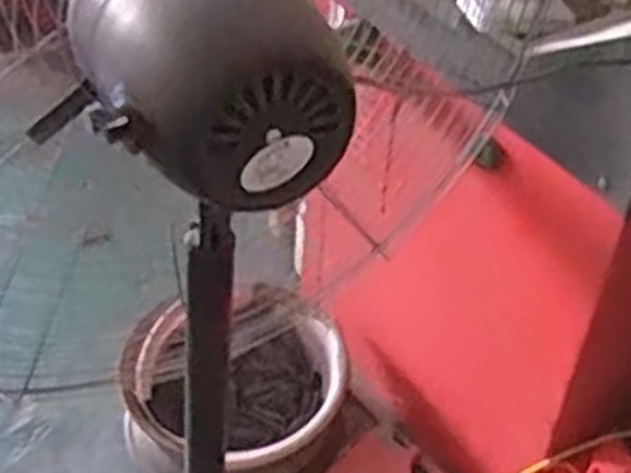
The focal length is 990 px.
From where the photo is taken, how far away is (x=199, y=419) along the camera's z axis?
947 mm

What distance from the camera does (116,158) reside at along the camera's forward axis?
1.99m

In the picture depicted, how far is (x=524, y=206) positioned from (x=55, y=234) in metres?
0.97

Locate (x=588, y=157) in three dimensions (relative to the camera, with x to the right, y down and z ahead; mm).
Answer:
(293, -85, 1041)

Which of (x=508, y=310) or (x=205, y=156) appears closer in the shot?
(x=205, y=156)

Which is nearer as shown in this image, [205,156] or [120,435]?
[205,156]

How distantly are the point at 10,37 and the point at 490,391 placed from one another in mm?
1637

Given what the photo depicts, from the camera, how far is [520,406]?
150.8 centimetres

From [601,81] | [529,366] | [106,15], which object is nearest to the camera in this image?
[106,15]

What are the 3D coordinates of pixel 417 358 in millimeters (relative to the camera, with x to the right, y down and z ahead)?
(175, 207, 1685)

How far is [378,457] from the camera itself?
152.6 centimetres

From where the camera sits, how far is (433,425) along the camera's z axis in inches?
65.52

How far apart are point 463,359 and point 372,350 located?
0.668ft

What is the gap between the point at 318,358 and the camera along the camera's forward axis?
1601mm

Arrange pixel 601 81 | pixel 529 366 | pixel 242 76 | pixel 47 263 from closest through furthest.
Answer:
1. pixel 242 76
2. pixel 601 81
3. pixel 529 366
4. pixel 47 263

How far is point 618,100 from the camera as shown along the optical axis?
96.7cm

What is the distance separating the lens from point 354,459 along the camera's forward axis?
1.53 m

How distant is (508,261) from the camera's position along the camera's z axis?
1.51m

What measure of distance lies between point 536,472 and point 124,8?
0.97 meters

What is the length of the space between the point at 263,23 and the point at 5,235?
4.927 feet

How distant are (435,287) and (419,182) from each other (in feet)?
1.15

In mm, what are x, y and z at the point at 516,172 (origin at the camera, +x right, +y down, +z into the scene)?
(301, -95, 1463)

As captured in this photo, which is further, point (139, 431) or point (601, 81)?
point (139, 431)
